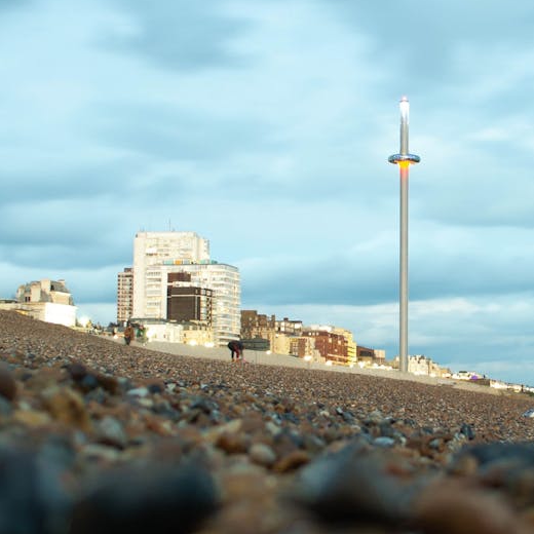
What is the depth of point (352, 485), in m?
2.551
